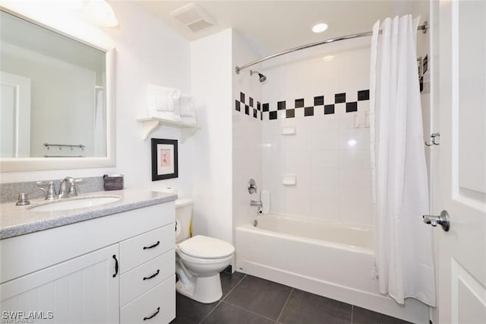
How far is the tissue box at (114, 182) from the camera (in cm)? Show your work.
Endpoints: (103, 182), (123, 182)
Physical size ≈ 14.5 cm
Apparent size = 123 − 103 = 20 px
Focal length ≈ 210 px
Depth = focal length × physical size ÷ apparent size = 210 × 14.5 ÷ 20 = 152.2 cm
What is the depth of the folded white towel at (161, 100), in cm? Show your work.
Endpoints: (163, 86), (163, 119)
Physical size ≈ 27.4 cm
Apparent size = 119 − 86 = 33 px
Depth = focal length × physical size ÷ apparent size = 210 × 27.4 ÷ 33 = 174.4 cm
